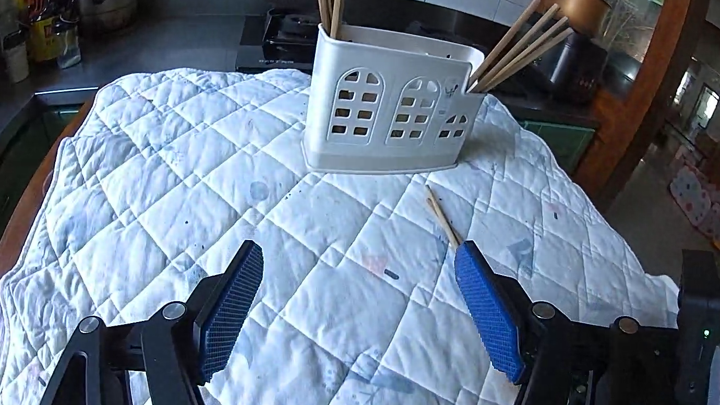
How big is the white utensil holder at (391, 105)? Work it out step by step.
Actual size ≈ 15.5 cm
Opposite edges: (385, 172), (405, 34)
Size in pixels = √((405 − 385)² + (172 − 34)²) = 139 px
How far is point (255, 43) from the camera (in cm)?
66.9
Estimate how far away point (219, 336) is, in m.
0.073
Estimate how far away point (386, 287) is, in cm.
24.2
